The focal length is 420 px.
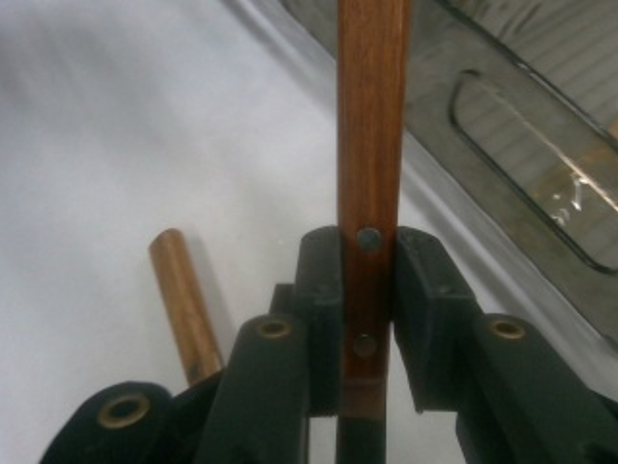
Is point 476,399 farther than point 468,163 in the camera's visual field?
No

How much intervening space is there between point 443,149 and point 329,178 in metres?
0.05

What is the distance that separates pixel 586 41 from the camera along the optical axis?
0.702ft

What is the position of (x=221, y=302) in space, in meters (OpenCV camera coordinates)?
(-0.037, 0.030, 0.182)

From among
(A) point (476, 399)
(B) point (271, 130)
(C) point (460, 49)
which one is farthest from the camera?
(B) point (271, 130)

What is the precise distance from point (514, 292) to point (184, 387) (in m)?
0.14

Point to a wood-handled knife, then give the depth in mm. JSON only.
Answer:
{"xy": [369, 145], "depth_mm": 81}

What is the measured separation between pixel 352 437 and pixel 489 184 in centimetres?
12.0

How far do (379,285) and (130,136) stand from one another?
18.0cm

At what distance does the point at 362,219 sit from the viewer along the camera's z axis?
0.277 ft

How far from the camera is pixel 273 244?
0.624 ft

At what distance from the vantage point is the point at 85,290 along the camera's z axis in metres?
0.19

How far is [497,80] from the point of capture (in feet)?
0.43

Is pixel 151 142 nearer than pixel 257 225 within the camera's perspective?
No

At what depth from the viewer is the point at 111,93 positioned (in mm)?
232

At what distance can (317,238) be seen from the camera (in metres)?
0.09

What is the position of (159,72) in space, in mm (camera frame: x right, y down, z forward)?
(-82, -88, 235)

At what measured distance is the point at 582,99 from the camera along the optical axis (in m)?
0.20
